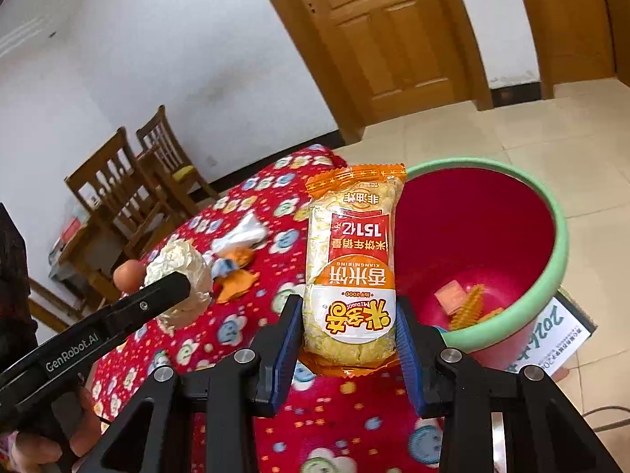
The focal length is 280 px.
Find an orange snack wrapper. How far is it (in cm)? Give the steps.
Pixel: (348, 311)
Edges: (306, 268), (393, 271)
Size in the image = sqrt((393 - 306)**2 + (271 - 268)**2) = 87 px
True size ~ 3.6 cm
Depth = focal length * true size / size in the image = 280 * 3.6 / 87 = 11.6 cm
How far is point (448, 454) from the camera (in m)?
0.044
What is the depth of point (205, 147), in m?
1.953
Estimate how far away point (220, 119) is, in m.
1.761
